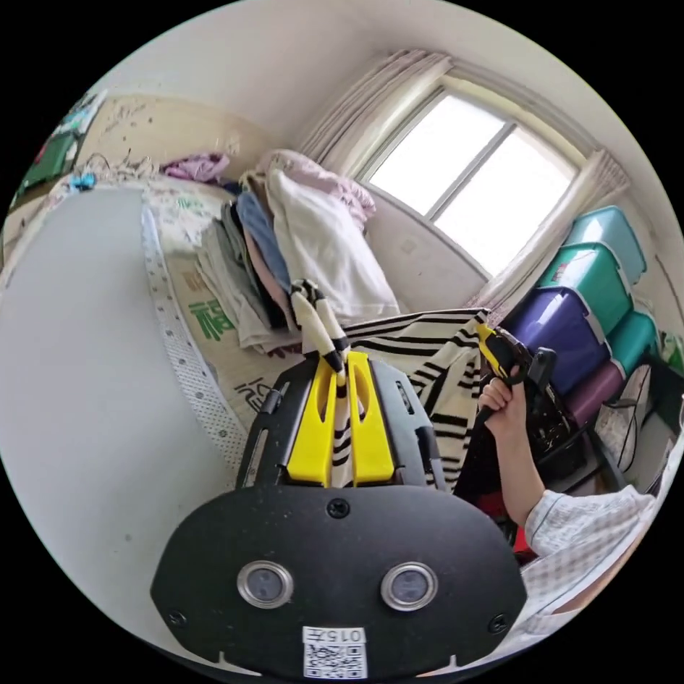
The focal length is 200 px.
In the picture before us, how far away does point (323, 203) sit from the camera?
0.435m

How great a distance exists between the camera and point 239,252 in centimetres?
43.0

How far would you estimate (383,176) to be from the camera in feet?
5.098

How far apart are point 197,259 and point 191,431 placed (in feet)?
1.619

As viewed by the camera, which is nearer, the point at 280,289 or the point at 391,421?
the point at 391,421

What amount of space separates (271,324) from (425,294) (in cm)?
135.0

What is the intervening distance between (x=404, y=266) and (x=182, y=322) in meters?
1.519

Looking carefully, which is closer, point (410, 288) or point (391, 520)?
point (391, 520)

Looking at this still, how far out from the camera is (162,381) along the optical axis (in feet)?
0.706

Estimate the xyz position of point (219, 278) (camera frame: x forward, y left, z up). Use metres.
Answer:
(0.433, 0.299, 0.158)

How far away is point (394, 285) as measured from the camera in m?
1.546

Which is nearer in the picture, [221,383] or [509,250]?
[221,383]

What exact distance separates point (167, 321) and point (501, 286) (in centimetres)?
155.3

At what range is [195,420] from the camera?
0.221 meters

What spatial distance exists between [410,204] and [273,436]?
201.3 cm

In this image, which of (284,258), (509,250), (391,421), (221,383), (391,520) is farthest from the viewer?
(509,250)

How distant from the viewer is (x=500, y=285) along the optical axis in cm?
102.8

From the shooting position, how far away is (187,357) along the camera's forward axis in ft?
0.928

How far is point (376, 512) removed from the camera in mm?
42

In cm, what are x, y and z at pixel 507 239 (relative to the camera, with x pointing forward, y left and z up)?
(121.0, -134.7, 85.6)

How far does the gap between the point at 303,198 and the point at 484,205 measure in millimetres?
1741

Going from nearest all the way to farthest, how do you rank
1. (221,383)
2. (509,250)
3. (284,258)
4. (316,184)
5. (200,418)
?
(200,418)
(221,383)
(284,258)
(316,184)
(509,250)

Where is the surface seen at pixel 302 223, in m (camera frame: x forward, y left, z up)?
(0.387, 0.083, 0.252)
